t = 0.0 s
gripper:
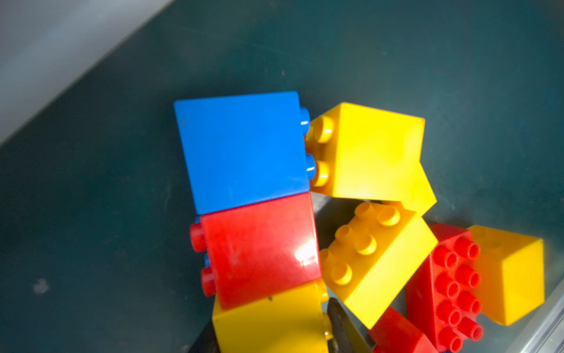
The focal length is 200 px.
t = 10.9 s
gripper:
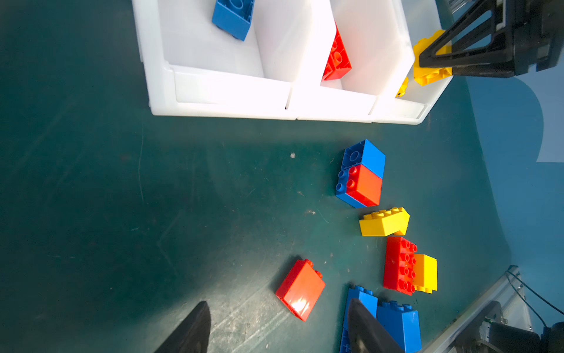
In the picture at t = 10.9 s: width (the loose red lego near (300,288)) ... 3.6cm
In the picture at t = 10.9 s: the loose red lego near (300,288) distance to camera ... 18.0cm
